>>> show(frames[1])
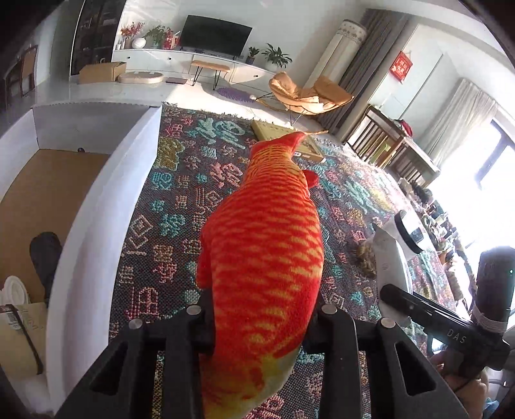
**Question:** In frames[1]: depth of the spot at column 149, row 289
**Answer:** 184 mm from the camera.

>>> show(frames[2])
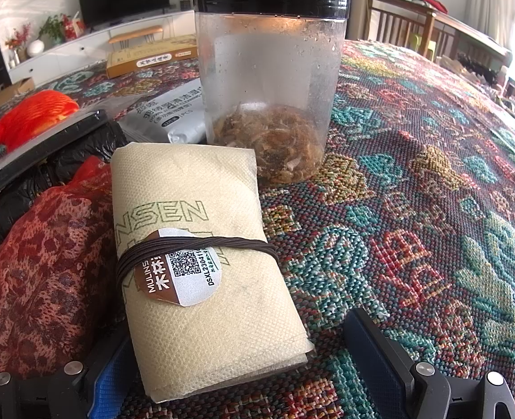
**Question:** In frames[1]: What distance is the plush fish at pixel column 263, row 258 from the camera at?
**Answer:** Its depth is about 75 mm.

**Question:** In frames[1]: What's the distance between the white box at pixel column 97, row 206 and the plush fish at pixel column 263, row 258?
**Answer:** Roughly 140 mm in a straight line.

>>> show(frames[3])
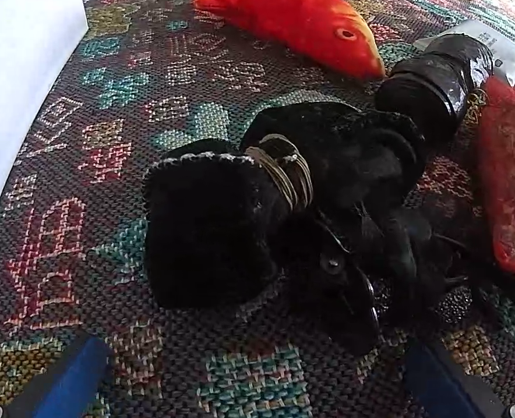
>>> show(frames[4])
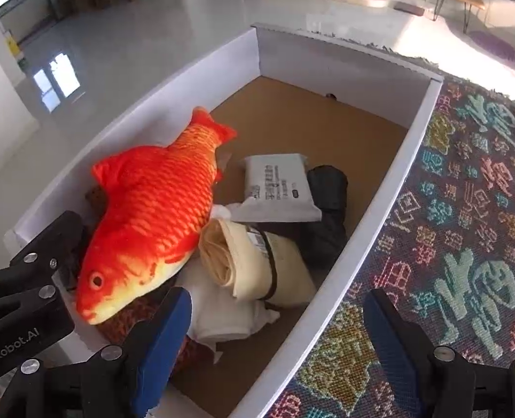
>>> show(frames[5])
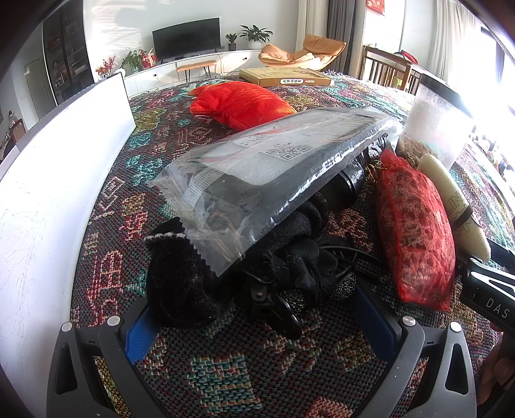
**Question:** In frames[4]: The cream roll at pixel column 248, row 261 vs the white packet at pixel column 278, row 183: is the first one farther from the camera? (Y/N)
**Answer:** N

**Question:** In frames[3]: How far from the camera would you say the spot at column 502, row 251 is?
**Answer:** The spot at column 502, row 251 sits about 100 mm away.

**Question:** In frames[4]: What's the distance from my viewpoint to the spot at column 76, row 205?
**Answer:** Looks like 313 mm.

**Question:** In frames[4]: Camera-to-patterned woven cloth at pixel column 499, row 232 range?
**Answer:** Around 299 mm.

